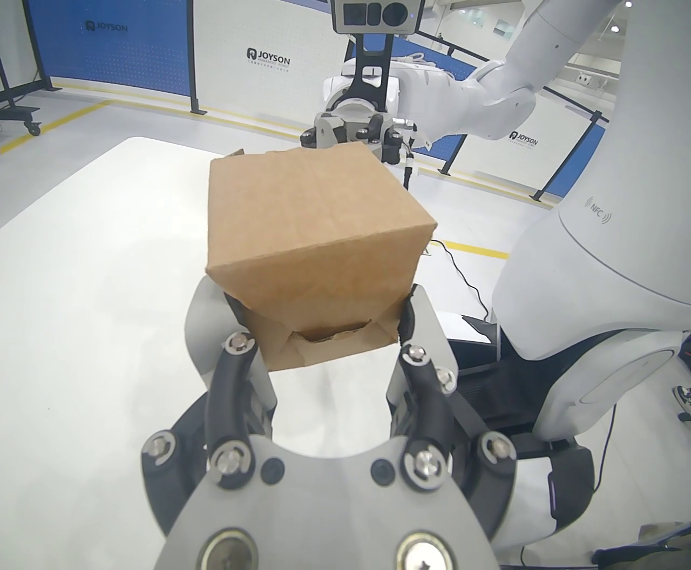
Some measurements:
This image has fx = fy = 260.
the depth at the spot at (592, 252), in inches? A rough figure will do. 11 in from the camera.
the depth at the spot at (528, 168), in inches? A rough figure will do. 125 in from the camera.
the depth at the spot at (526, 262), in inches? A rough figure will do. 15 in from the camera.
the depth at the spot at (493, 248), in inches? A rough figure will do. 80 in from the camera.
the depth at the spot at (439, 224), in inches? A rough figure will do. 83 in from the camera.
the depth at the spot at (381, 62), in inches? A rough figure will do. 9 in from the camera.
